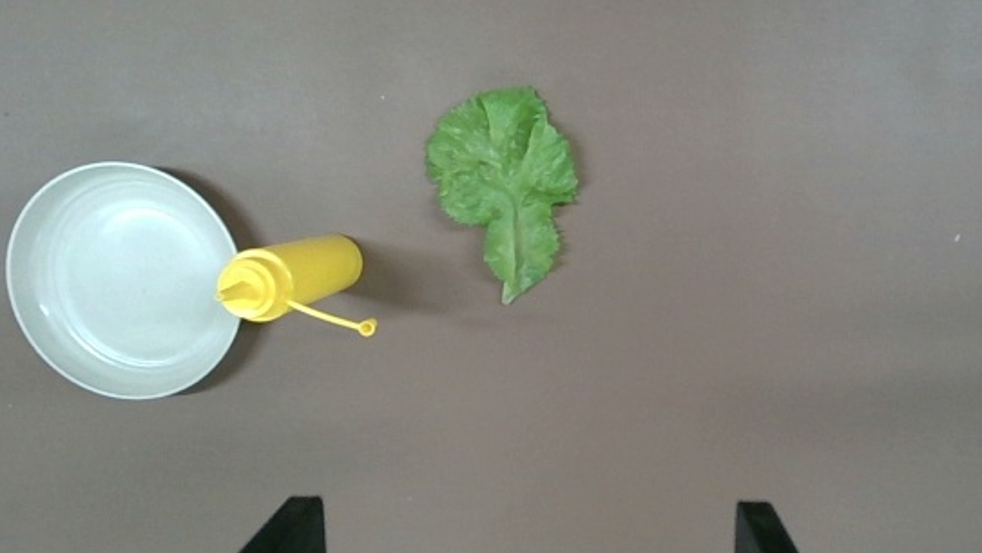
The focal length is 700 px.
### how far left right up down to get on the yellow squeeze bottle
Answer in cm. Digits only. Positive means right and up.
[-18.4, +1.5]

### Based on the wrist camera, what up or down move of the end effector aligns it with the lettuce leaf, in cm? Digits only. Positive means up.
+9.1

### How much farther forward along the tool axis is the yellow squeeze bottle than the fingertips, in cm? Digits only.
28.4

